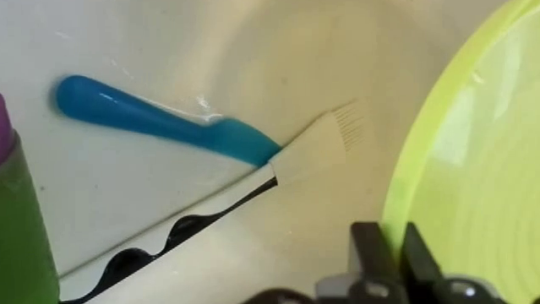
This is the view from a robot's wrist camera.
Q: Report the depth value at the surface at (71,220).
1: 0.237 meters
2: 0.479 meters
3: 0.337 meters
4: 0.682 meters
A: 3: 0.337 meters
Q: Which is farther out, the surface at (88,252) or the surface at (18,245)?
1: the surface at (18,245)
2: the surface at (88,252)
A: 2: the surface at (88,252)
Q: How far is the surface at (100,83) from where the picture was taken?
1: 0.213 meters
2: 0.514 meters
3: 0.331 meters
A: 3: 0.331 meters
